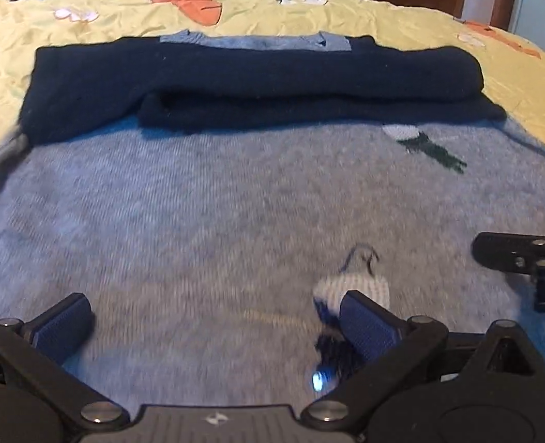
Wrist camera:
**Question:** Is the point at 479,371 nearer than 0.039 m to the camera or not? Write 1 for yes and 0 for no.
**Answer:** 0

**Question:** Is the point at 157,201 nearer than 0.4 m to the camera or not? Write 1 for yes and 0 for no.
**Answer:** 1

**Question:** Is the point at 328,127 nearer than 0.47 m to the camera or not? Write 1 for yes and 0 for no.
**Answer:** 1

**Question:** Is the point at 308,300 nearer than 0.4 m to the camera or not? Write 1 for yes and 0 for no.
**Answer:** 1

**Question:** Is the point at 97,376 nearer than 0.19 m to the camera or not? Write 1 for yes and 0 for no.
**Answer:** 1

